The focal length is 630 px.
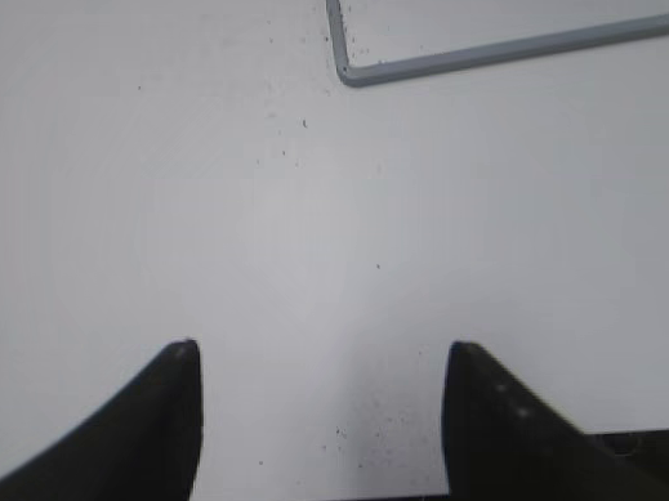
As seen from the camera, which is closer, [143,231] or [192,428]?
[192,428]

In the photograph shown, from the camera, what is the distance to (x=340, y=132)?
378 mm

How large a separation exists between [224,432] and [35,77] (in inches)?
9.98

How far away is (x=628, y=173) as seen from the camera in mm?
362

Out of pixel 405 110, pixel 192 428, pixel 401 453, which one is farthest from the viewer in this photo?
pixel 405 110

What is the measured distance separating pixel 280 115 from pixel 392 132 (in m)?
0.069

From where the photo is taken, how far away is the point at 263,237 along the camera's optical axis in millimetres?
372

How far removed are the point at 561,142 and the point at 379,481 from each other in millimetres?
214

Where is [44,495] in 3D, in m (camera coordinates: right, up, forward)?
(-0.032, -0.027, 0.071)

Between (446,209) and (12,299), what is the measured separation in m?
0.265

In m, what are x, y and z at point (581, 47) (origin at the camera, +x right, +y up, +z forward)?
(0.143, 0.119, 0.371)

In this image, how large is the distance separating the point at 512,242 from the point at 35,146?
297 millimetres

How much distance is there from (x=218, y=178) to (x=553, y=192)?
195 millimetres

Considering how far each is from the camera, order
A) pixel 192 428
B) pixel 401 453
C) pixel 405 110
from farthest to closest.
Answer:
pixel 405 110 > pixel 401 453 > pixel 192 428

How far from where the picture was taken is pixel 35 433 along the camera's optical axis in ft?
1.202

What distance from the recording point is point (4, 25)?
0.407m

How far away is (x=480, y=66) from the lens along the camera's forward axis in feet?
1.235

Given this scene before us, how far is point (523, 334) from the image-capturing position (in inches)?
13.90

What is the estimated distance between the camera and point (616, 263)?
0.355 meters

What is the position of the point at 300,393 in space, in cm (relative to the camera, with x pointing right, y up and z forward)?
(-1.9, -8.0, 35.8)

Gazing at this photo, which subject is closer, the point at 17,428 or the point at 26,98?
the point at 17,428

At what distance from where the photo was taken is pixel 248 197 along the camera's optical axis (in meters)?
0.377
